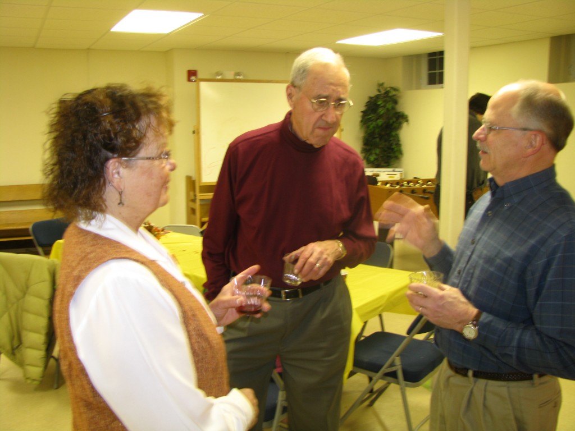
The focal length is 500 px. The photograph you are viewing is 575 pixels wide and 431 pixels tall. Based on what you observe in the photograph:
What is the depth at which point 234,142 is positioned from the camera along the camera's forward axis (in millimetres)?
2047

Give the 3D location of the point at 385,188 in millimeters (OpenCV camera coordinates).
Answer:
(1207, -328, 6184)

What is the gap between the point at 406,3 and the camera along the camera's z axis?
4641 millimetres

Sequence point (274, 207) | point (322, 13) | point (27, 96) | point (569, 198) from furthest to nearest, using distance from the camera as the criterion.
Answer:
1. point (27, 96)
2. point (322, 13)
3. point (274, 207)
4. point (569, 198)

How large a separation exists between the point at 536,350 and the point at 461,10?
3382 millimetres

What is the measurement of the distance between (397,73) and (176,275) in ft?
27.3

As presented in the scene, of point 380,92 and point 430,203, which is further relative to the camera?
point 380,92

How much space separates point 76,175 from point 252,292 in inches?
25.7

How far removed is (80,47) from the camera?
22.1ft

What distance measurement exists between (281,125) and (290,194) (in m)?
0.29

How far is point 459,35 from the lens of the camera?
395 cm

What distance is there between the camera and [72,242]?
1052 millimetres

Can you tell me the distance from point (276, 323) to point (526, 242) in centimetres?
93

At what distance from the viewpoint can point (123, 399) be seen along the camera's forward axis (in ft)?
3.10

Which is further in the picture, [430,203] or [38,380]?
[430,203]

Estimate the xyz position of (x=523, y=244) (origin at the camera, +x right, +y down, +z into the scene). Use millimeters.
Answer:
(663, 81, 1414)

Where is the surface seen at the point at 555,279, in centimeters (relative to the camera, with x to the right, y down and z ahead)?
(71, 17, 133)

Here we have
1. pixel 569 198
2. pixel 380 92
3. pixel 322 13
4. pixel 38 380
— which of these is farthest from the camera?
pixel 380 92

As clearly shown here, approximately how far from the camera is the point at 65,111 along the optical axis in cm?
108

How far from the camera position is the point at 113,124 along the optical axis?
1.07m

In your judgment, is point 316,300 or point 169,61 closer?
point 316,300

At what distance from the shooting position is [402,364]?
2.54 m

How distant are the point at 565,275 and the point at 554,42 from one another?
6532mm
